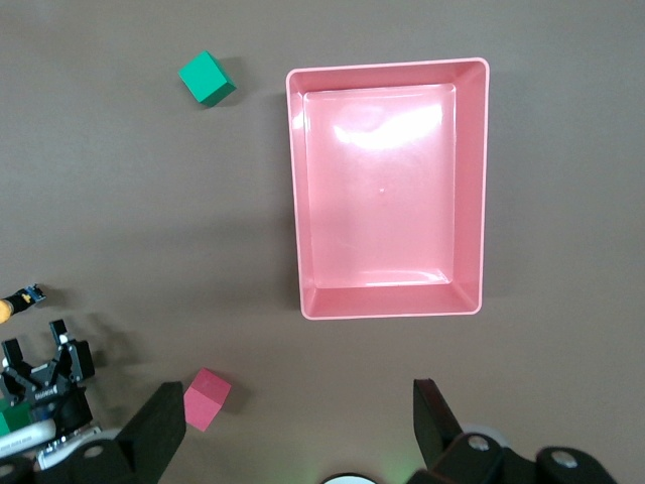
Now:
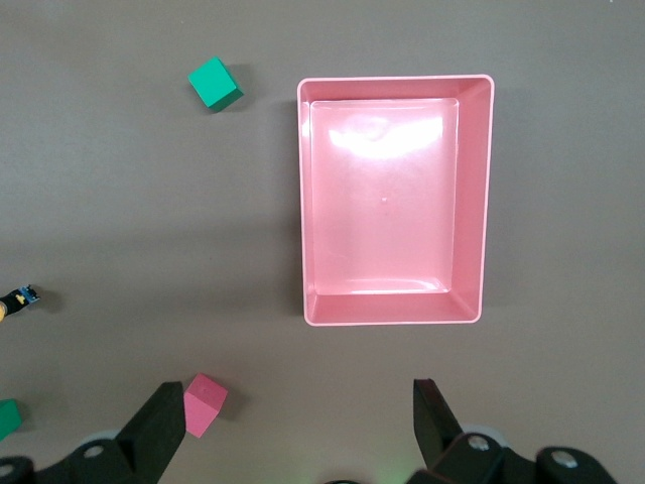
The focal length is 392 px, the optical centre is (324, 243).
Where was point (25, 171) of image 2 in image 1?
[26, 173]
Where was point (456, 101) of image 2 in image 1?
[452, 86]
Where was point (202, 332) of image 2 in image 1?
[203, 327]
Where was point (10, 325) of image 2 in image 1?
[17, 323]
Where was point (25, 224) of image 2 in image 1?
[28, 224]
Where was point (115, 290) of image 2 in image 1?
[117, 288]
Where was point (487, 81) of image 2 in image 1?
[482, 64]
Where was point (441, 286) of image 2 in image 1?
[443, 277]
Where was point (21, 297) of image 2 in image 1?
[27, 296]
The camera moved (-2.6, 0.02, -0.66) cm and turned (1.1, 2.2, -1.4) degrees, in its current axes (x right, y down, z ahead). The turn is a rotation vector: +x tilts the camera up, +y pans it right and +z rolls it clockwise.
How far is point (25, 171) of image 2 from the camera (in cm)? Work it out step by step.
Same point in image 1: (26, 173)
Lens distortion: small
Without the rotation = (26, 173) rotated by (-1.1, -2.2, 1.4) degrees = (4, 171)
Shift in x = 4 − 25 = -21 px
Pixels from centre = 4 − 324 = -320 px
Depth = (focal length × move right − pixels from centre × move ahead) ÷ shift = (392 × (-2.6) − (-320) × (-0.66)) ÷ (-21) = (-1019.2 − 211.2) ÷ (-21) = -1230.4 ÷ (-21) = 58.6 cm
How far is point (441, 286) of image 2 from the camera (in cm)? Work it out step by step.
Same point in image 1: (443, 277)
Lens distortion: small
Without the rotation = (443, 277) rotated by (-1.1, -2.2, 1.4) degrees = (426, 287)
Shift in x = 426 − 441 = -15 px
Pixels from centre = 426 − 324 = 102 px
Depth = (focal length × move right − pixels from centre × move ahead) ÷ shift = (392 × (-2.6) − 102 × (-0.66)) ÷ (-15) = (-1019.2 − (-67.32)) ÷ (-15) = -951.88 ÷ (-15) = 63.5 cm
